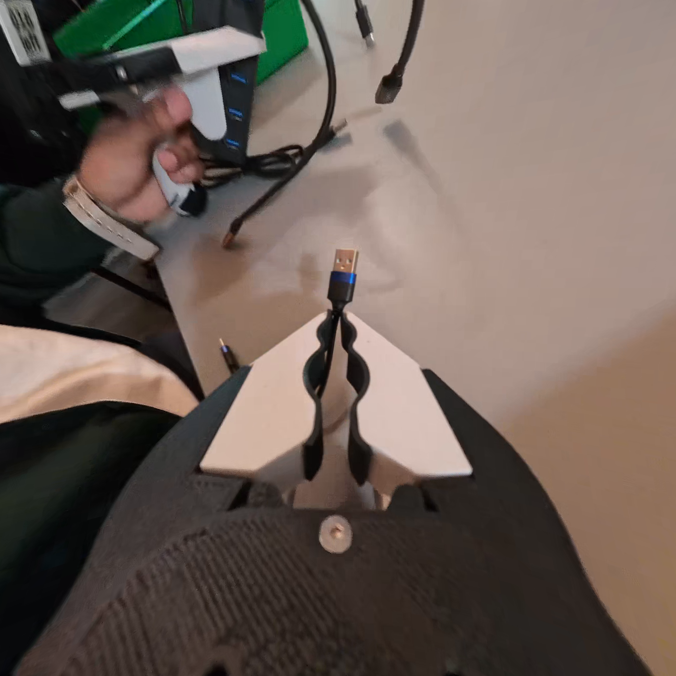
<question>How far are the spot at x=76, y=159 and the spot at x=329, y=521 from each other? I need it in centimetres.</question>
<answer>36.9</answer>
<question>Tell me how far into the scene the spot at x=327, y=314 sits, measured from the camera. I need it in centimetres.</question>
<answer>12.8</answer>
<question>Tell me the distance from the viewpoint to the spot at x=551, y=315. I need it in centimetres.</question>
<answer>15.5</answer>
<question>Do you think the spot at x=357, y=185 or the spot at x=583, y=257 is closer to the camera?</question>
<answer>spot at x=583, y=257</answer>
<question>Does the camera see the spot at x=329, y=521 from a shorter distance than the spot at x=76, y=159?</question>
<answer>Yes</answer>
